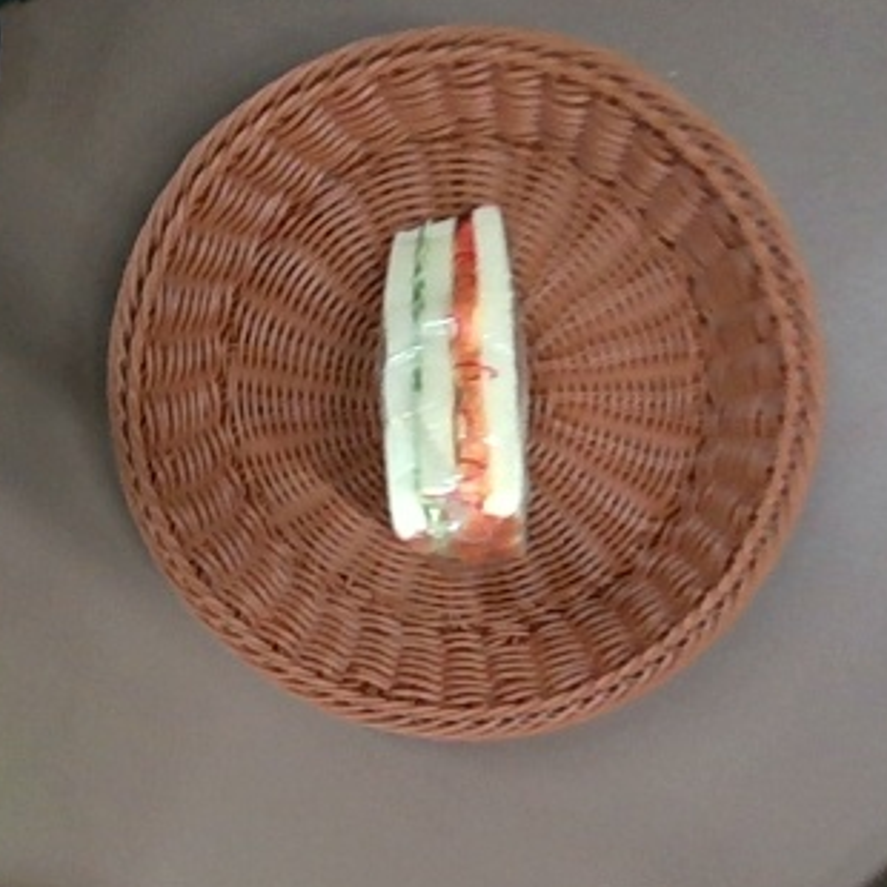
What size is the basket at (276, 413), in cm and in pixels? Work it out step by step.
Physical size: about 29.3 cm
Edges: (110, 383), (822, 383)
Size in the image = 822 - 110 = 712 px
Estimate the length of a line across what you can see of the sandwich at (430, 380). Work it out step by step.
Physical size: about 5.3 cm
Edges: (381, 380), (522, 380)
Size in the image = 522 - 381 = 141 px
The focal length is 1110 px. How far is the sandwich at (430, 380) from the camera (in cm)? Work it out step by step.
Depth = focal length * physical size / size in the image = 1110 * 5.3 / 141 = 41.7 cm
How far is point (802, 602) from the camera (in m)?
0.522
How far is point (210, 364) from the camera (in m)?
0.500
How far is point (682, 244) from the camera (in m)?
0.468
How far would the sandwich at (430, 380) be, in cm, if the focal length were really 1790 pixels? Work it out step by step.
Depth = focal length * physical size / size in the image = 1790 * 5.3 / 141 = 67.3 cm
